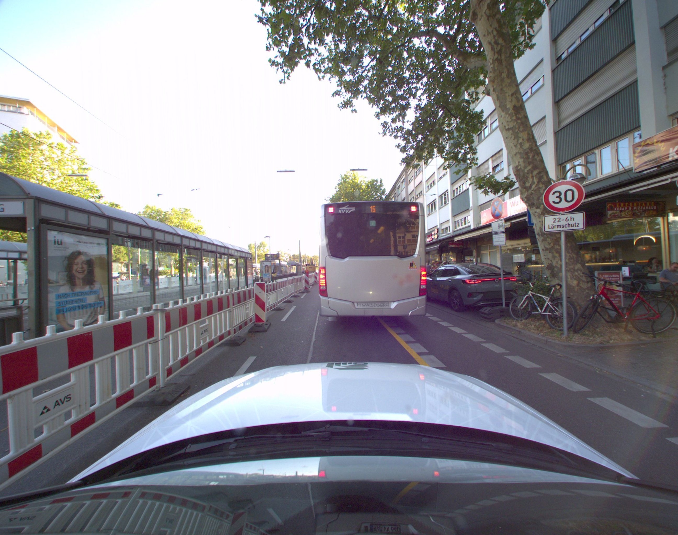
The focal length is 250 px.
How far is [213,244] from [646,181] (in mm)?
14006

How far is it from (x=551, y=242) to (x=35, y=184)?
32.0ft

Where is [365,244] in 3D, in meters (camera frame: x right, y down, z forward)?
(0.51, -0.50, 5.88)

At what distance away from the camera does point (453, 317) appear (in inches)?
299

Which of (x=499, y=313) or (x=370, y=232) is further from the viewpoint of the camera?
(x=499, y=313)

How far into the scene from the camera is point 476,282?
766 cm

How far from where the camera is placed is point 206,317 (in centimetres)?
421

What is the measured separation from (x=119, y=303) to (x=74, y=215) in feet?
11.6

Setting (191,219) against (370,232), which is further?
(191,219)

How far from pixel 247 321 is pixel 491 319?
6392mm

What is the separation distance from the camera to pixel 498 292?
7696 mm

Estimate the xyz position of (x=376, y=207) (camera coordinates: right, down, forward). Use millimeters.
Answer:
(771, -1351, 5905)

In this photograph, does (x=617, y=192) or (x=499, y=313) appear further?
(x=617, y=192)

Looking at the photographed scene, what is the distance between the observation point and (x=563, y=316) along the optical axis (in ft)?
17.1

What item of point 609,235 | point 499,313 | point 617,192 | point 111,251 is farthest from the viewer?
point 609,235

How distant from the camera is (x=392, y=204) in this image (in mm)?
5855

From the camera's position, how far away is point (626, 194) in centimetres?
811

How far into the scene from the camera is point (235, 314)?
5.81 metres

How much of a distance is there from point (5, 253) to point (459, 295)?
708 inches

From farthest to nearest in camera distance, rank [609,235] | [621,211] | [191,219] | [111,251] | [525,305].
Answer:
[191,219] > [609,235] > [621,211] > [525,305] > [111,251]

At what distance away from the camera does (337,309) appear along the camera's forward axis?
229 inches

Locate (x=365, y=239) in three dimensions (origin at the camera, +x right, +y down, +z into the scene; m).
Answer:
(0.50, -0.60, 5.87)

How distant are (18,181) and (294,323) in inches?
222
